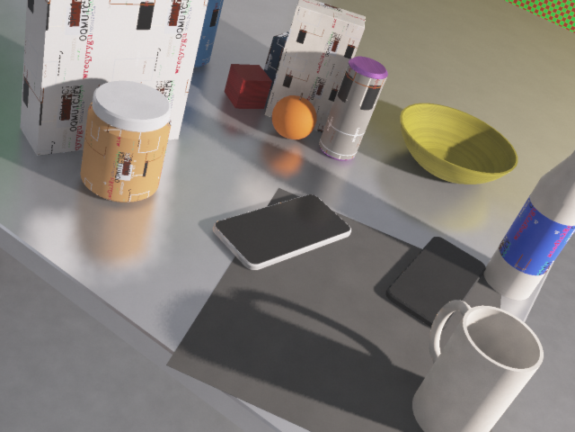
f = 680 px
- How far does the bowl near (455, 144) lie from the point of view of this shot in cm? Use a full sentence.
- The photo places the bowl near (455, 144) at a depth of 104.0 centimetres.
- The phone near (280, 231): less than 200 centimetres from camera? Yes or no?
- Yes
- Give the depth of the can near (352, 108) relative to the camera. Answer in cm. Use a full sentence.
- The can near (352, 108) appears at a camera distance of 87.7 centimetres.
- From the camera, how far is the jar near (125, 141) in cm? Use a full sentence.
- From the viewpoint of this photo, the jar near (125, 141) is 68.0 centimetres away.
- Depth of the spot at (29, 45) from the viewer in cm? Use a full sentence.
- From the lens, the spot at (29, 45) is about 71.3 centimetres away.
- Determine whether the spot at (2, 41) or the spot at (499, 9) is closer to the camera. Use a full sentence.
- In this photo, of the spot at (2, 41) and the spot at (499, 9), the one closer to the camera is the spot at (2, 41).
